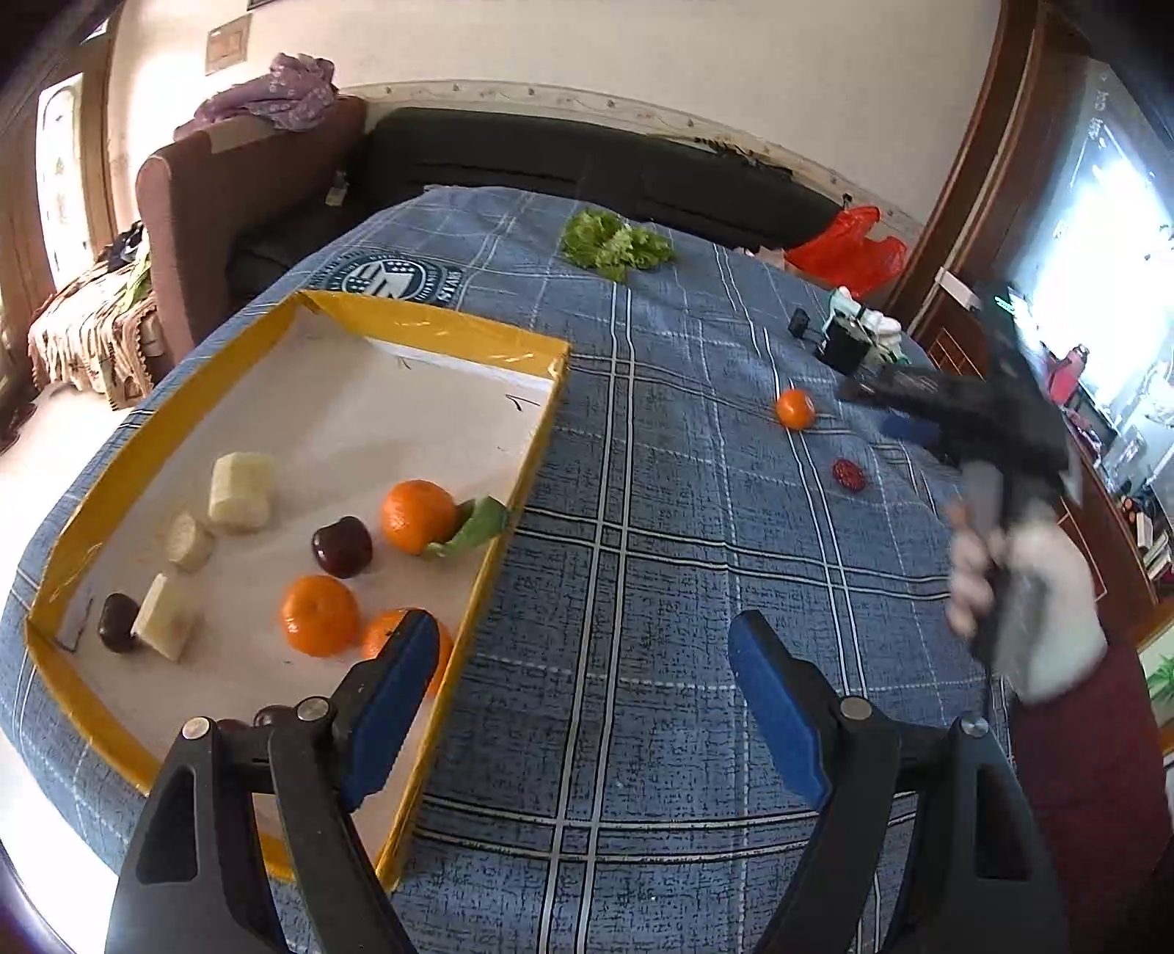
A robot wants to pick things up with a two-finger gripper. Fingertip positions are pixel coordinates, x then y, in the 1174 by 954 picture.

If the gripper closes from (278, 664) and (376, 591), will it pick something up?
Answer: Yes

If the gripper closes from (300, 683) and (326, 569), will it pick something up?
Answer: Yes

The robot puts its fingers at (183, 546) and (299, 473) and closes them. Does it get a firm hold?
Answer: No

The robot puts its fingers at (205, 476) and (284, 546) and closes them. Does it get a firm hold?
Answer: Yes

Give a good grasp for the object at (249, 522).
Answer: [[208, 507], [292, 494]]

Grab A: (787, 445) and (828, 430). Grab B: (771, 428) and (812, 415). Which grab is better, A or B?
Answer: B

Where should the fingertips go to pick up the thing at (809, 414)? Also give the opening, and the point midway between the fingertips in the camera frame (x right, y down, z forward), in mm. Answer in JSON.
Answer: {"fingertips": [[752, 406], [827, 434]], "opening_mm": 78, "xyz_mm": [176, -61, 351]}

